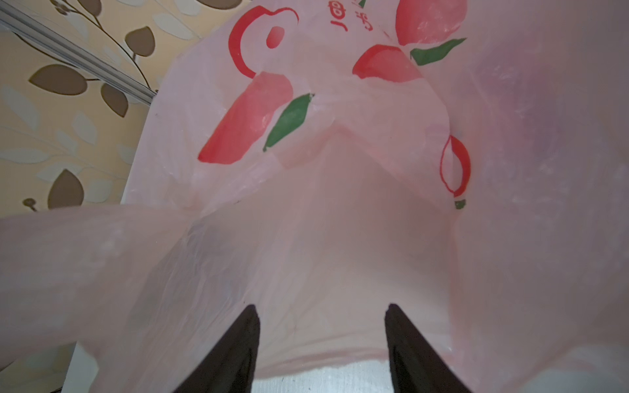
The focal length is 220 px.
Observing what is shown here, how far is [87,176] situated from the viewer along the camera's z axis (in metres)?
0.573

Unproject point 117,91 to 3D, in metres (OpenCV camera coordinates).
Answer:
(-0.600, -0.272, 0.646)

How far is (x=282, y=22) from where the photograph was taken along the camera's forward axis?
7.19 inches

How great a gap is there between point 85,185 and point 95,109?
0.649 ft

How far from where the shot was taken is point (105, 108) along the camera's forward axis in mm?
619

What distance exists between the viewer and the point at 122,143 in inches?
25.35

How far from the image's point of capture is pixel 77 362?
448mm

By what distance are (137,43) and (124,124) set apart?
0.761 ft

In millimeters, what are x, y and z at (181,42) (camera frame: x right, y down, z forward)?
(-339, -336, 530)

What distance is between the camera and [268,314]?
25.1cm

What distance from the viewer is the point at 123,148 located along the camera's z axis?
0.645 metres

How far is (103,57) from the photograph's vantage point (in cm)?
58.3

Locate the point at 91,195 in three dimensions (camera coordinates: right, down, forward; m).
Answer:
(-0.602, 0.011, 0.575)

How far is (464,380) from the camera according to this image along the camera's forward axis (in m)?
0.162

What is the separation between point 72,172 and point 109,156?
0.281 ft

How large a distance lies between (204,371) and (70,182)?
76.4 cm

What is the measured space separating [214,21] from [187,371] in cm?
59.3
